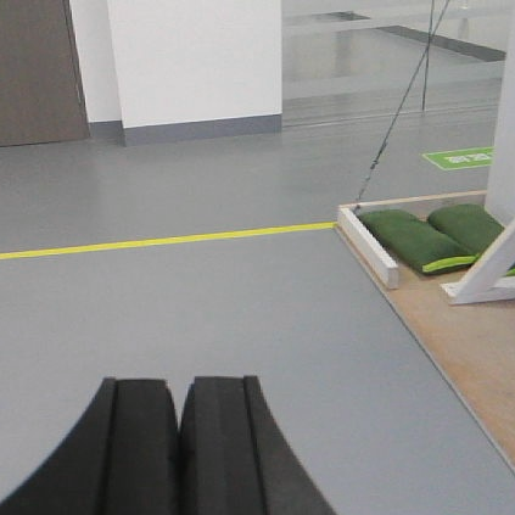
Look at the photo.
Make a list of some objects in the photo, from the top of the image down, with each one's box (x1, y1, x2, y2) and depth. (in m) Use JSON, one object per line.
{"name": "white wooden frame", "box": [337, 191, 486, 290], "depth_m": 1.830}
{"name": "green sandbag", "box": [359, 209, 476, 275], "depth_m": 1.845}

